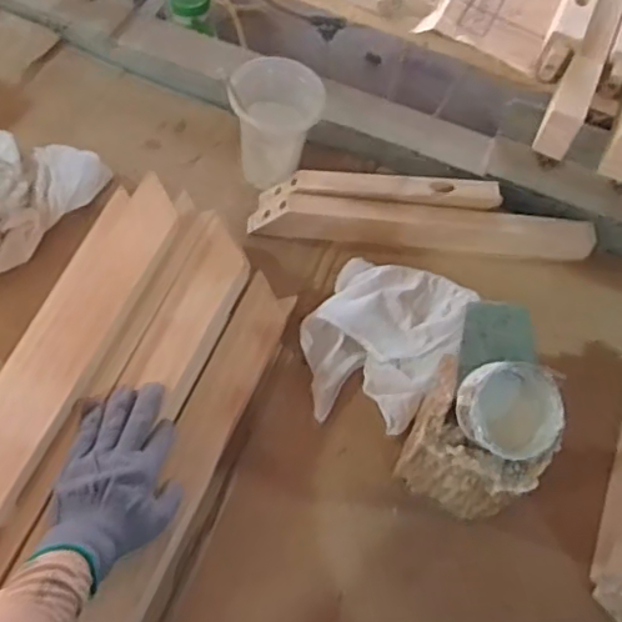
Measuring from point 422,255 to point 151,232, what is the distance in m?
0.372

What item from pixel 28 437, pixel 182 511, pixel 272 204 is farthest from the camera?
pixel 272 204

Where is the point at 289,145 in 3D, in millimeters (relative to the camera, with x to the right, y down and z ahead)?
(-27, -208, 875)

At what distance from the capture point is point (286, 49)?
2.090 metres

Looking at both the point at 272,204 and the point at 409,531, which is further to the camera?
the point at 272,204

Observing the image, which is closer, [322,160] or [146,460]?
[146,460]

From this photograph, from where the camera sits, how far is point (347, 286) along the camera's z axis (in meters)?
0.838

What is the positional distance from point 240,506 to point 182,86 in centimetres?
60.2

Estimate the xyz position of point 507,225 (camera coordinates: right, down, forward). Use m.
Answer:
(0.257, -0.112, 0.910)

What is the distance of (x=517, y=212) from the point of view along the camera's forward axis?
93.3cm

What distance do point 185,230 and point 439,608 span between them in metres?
0.470

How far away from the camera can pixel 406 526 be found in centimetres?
74.4

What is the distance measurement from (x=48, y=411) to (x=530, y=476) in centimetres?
44.2

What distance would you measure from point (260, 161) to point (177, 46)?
24.6 cm

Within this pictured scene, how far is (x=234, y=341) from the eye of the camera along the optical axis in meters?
0.762

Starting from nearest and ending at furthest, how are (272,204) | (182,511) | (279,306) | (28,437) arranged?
(28,437), (182,511), (279,306), (272,204)

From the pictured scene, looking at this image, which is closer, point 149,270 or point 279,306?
point 149,270

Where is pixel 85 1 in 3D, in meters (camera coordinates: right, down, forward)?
(-0.325, -0.446, 1.000)

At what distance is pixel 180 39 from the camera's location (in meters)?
0.998

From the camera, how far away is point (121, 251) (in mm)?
705

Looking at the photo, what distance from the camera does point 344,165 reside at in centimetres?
96.9

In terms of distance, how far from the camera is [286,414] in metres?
0.789

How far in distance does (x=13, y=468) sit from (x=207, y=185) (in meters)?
0.466
